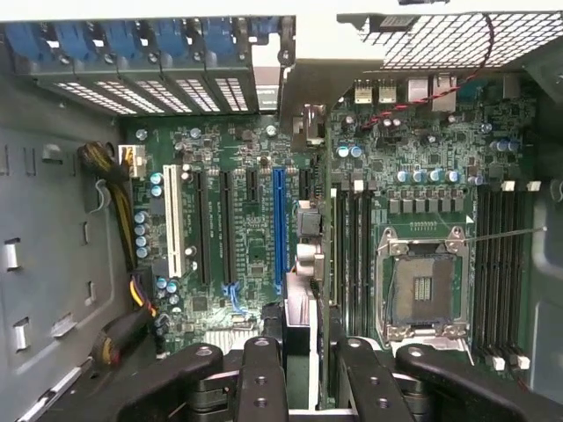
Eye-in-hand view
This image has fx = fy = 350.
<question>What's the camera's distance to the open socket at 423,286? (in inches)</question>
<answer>11.1in.</answer>
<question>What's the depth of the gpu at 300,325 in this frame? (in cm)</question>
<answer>Roughly 12.1cm from the viewpoint.</answer>
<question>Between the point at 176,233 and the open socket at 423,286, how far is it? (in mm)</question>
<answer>approx 202mm</answer>
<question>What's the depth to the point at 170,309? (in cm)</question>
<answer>I'd say 28.0cm.</answer>
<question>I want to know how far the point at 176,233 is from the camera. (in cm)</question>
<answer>The camera is 26.4cm from the point at 176,233.</answer>
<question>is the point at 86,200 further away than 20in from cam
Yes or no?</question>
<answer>No.</answer>
